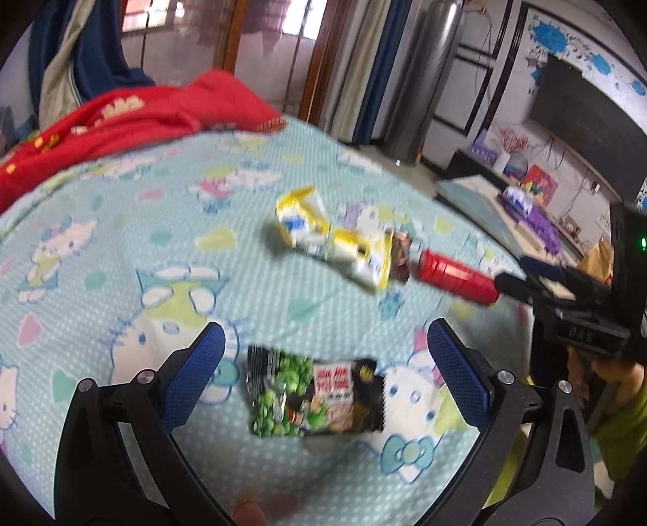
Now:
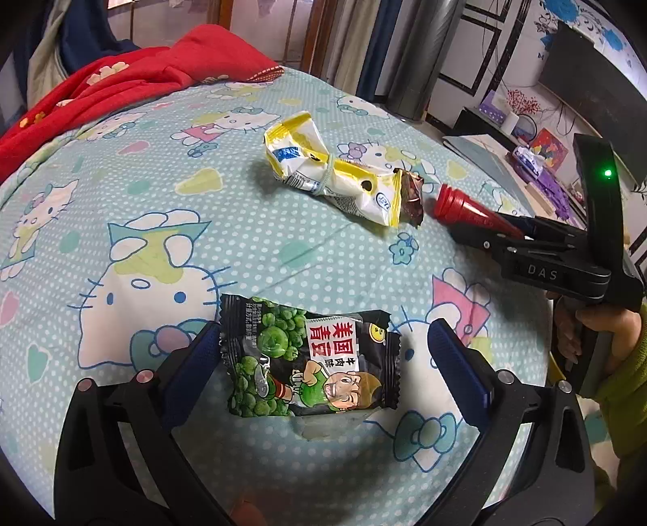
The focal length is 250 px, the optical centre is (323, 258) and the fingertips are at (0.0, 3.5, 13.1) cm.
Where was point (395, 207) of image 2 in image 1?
[384, 270]
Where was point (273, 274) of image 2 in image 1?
[284, 326]
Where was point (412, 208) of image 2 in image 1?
[399, 269]
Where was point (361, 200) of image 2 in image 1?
[356, 265]
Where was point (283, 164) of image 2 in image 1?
[292, 234]
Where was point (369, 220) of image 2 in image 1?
[362, 282]
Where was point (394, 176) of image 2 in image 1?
[384, 240]
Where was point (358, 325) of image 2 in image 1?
[352, 368]
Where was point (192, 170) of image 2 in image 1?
[209, 227]
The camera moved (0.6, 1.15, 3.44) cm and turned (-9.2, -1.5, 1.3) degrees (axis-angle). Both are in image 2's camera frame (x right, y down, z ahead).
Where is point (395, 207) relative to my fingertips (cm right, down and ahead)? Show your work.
Same point in image 1: (384, 270)
Lens distortion: too large to triangulate
Depth ≈ 17.1 cm
Right of the camera ≈ 5.2 cm
Down from the camera ≈ -3.6 cm
Offset = (right, down, depth) - fingertips = (5.2, -3.6, 17.1) - (0.0, 3.5, 13.1) = (5.2, -7.1, 4.0) cm
Between the fingers? no
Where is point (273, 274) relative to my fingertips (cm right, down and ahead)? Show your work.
Same point in image 1: (284, 326)
Lens distortion: small
Corrected for the turn = (284, 326) rotated by (9.2, 1.5, -1.3) degrees = (293, 285)
Shift in x = 293 - 273 = 20 px
Pixels from centre = 293 - 323 = -30 px
Depth = (focal length * move right - pixels from centre * move ahead) / shift = (250 * 0.6 - (-30) * 3.44) / 20 = (150 - (-103.2)) / 20 = 253.2 / 20 = 12.7 cm
Right of the camera = (x - centre x) * depth / focal length = (273 - 323) * 12.7 / 250 = -2.5 cm
Down from the camera = (y - centre y) * depth / focal length = (274 - 258) * 12.7 / 250 = 0.8 cm
Offset = (right, down, depth) - fingertips = (-2.5, 0.8, 12.7) - (0.0, 3.5, 13.1) = (-2.5, -2.7, -0.4) cm
Between the fingers? no
